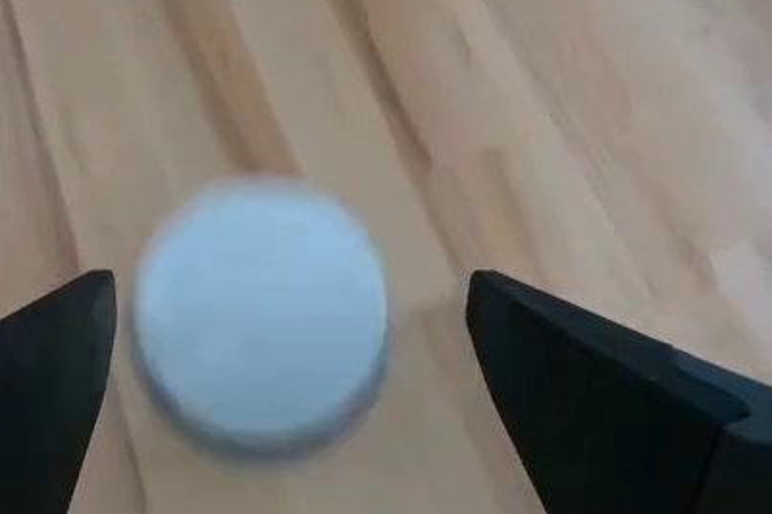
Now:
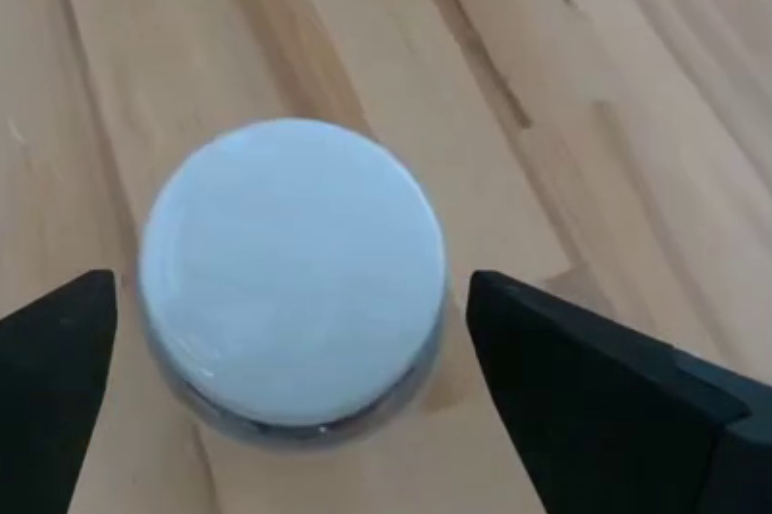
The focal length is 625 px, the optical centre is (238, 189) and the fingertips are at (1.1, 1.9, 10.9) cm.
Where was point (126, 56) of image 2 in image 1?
[69, 84]
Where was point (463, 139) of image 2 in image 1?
[373, 174]
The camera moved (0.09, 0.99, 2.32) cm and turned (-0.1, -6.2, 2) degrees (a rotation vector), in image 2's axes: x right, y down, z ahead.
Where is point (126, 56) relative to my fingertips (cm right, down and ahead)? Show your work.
In image 1: (69, 84)
Lens distortion: small
Corrected for the turn = (69, 84) rotated by (0.1, 6.2, -2) degrees = (136, 90)
Disparity in y = 90 − 56 = 34 px
Pixels from centre = 90 − 189 = -99 px
Depth = (focal length × move down − pixels from centre × move ahead) ÷ disparity = (625 × 0.99 − (-99) × 2.32) ÷ 34 = (618.75 − (-229.68)) ÷ 34 = 848.43 ÷ 34 = 25.0 cm
Right of the camera = (x − centre x) × depth ÷ focal length = (126 − 238) × 25.0 ÷ 625 = -4.5 cm
Down from the camera = (y − centre y) × depth ÷ focal length = (56 − 189) × 25.0 ÷ 625 = -5.3 cm
From the fingertips = (right, down, depth) − fingertips = (-4.5, -5.3, 25.0) − (1.1, 1.9, 10.9) = (-5.6, -7.2, 14.1) cm
Would the fingertips close on that exact spot? no
